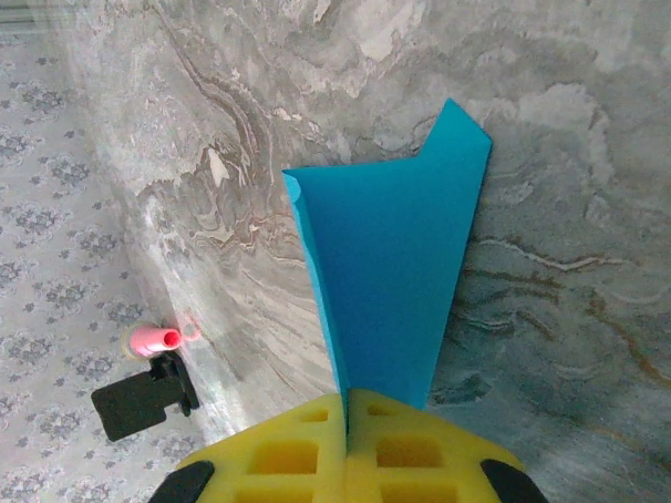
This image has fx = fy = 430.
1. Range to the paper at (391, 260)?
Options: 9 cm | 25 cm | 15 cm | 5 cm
9 cm
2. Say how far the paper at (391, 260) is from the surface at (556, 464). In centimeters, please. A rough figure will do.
6 cm
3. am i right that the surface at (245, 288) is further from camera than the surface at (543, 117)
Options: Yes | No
Yes
